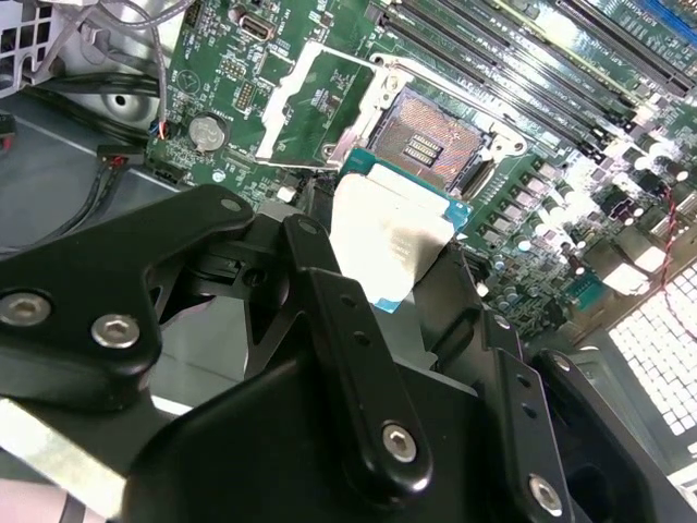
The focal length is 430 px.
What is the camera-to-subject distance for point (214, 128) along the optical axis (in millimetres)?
241

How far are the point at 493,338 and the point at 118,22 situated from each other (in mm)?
248

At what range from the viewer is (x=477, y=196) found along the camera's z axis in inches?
10.48

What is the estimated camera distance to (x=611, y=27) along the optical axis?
20.9 centimetres

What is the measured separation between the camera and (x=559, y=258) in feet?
0.952

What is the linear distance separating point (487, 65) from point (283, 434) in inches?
8.53

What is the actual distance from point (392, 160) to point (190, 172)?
0.124m

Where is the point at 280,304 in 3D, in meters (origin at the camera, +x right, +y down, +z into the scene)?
(-0.017, 0.012, 0.110)

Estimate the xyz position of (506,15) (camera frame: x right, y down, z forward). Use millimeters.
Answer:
(77, -118, 207)

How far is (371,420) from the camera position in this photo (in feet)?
0.208

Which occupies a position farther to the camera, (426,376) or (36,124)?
(36,124)

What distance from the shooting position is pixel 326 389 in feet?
0.237

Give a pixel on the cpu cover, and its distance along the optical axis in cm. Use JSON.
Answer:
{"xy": [280, 108], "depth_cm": 19.0}

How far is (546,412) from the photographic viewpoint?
0.287 feet

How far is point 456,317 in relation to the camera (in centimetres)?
12.8

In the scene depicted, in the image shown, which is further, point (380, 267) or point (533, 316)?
point (533, 316)

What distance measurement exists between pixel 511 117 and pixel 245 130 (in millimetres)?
149

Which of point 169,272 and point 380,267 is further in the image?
point 380,267
